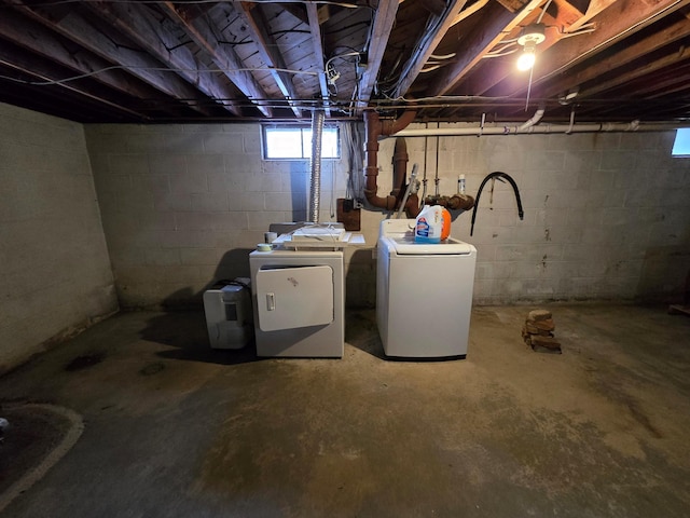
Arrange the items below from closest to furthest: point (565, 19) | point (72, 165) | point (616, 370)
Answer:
point (565, 19), point (616, 370), point (72, 165)

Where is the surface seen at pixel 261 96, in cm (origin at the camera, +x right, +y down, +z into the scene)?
(-71, -137, 240)

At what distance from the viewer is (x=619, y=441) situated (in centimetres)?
150

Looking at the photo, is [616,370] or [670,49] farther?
[616,370]

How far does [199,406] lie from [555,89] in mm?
3488

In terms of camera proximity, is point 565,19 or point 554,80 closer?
point 565,19

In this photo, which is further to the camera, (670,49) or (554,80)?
(554,80)

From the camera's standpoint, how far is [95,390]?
193 centimetres

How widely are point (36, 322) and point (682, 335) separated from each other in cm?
570

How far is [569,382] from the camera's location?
1.97 metres

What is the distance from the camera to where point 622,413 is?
5.52 ft

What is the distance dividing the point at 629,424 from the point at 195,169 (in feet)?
13.0

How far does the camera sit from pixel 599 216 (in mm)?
3160

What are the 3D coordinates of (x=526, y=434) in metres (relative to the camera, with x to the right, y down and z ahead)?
(1.00, 0.96, 1.56)

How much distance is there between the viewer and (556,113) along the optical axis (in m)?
2.82

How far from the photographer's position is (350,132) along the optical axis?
300 cm

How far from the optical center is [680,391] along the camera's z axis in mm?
1862

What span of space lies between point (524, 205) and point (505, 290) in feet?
3.23

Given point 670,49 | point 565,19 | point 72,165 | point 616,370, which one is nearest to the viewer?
point 565,19

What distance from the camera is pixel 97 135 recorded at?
2.92 m

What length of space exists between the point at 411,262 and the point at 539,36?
1.36m

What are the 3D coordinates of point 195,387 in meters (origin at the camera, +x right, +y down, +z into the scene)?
(-1.02, 0.88, 1.94)

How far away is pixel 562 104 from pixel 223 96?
293 centimetres
